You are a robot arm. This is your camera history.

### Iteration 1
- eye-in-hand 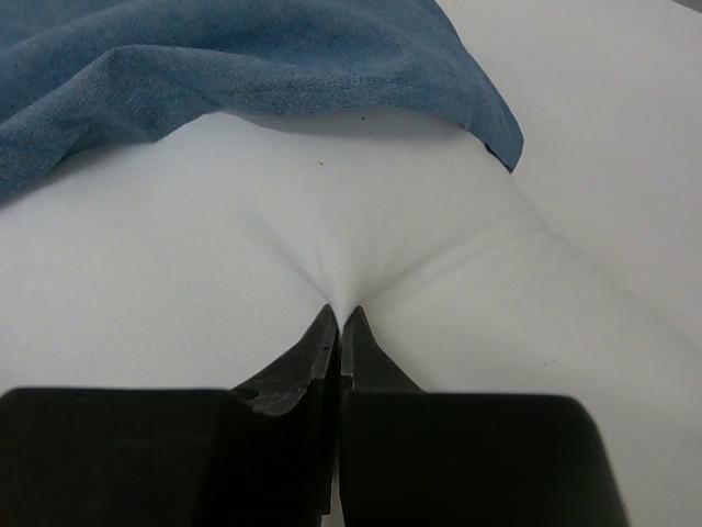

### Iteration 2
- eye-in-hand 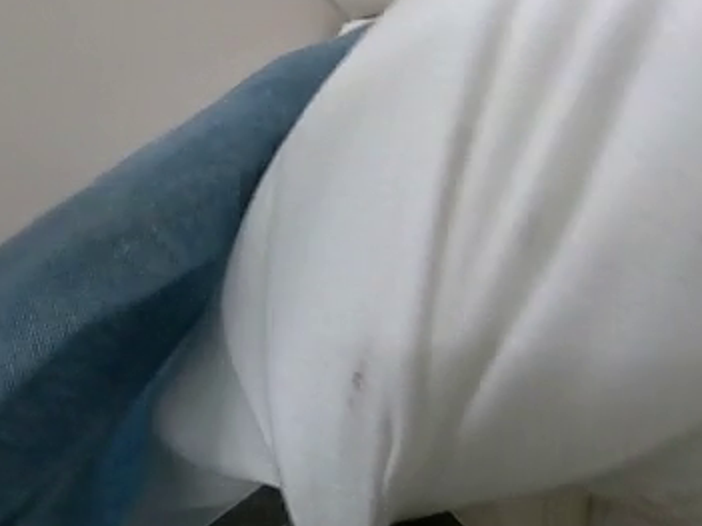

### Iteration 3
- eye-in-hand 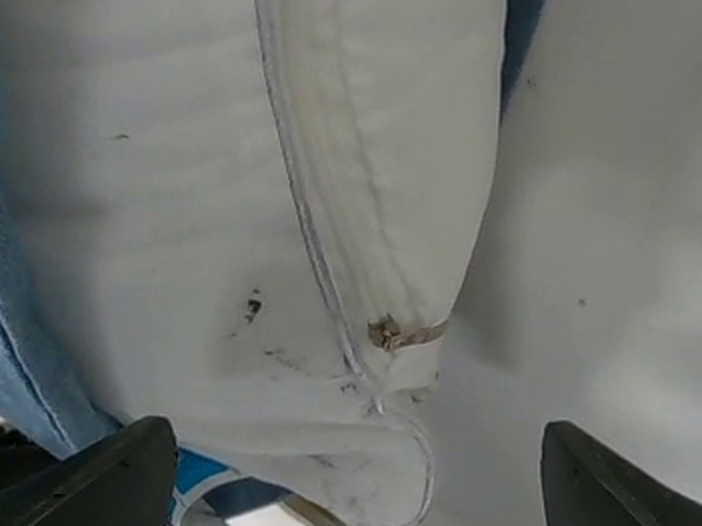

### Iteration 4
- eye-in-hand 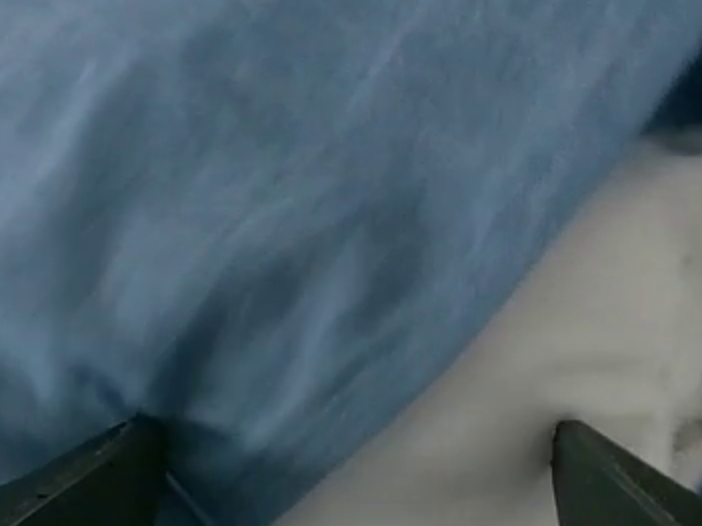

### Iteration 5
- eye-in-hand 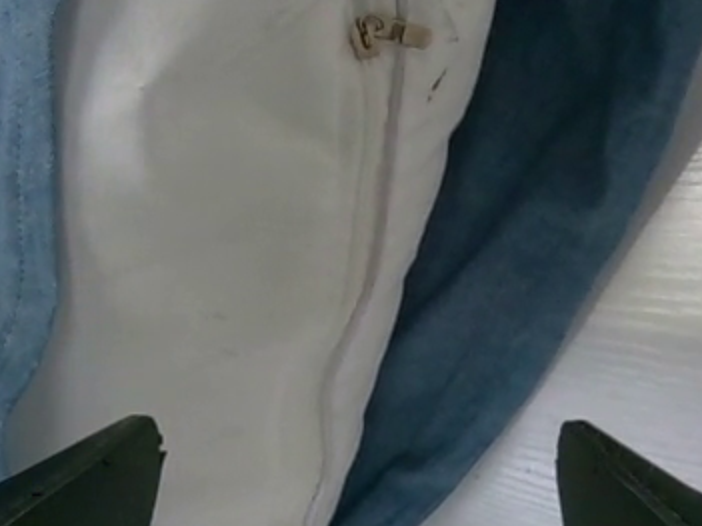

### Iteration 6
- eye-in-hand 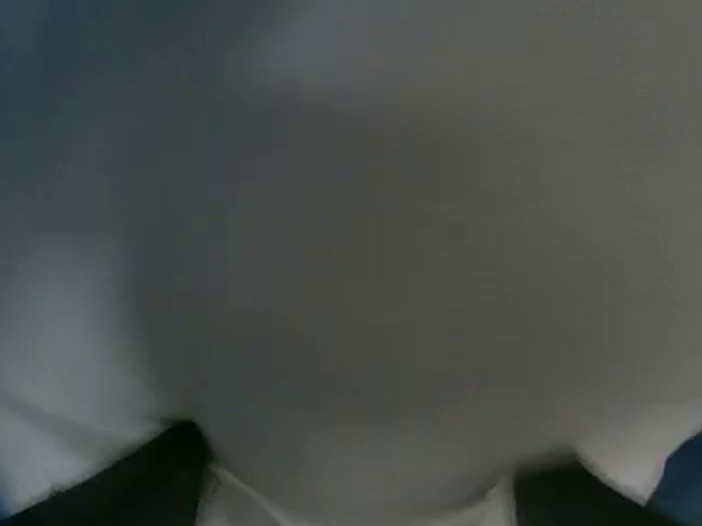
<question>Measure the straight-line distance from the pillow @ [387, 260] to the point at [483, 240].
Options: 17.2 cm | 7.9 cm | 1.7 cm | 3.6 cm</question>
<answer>1.7 cm</answer>
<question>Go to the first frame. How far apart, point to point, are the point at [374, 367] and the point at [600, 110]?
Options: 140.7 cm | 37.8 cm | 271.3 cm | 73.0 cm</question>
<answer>37.8 cm</answer>
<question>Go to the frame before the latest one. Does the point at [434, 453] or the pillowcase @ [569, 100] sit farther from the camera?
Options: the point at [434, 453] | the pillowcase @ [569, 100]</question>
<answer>the point at [434, 453]</answer>
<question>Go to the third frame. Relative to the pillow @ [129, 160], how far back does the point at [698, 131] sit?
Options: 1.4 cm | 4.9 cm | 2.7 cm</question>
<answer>2.7 cm</answer>
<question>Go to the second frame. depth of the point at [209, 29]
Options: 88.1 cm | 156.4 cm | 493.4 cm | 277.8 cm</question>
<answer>88.1 cm</answer>
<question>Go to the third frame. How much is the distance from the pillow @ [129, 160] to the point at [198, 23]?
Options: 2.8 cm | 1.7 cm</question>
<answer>2.8 cm</answer>
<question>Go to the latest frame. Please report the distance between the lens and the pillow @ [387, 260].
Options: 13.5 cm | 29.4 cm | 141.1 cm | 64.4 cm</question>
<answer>13.5 cm</answer>
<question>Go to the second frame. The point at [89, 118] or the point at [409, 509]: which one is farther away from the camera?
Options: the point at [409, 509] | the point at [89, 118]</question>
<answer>the point at [89, 118]</answer>
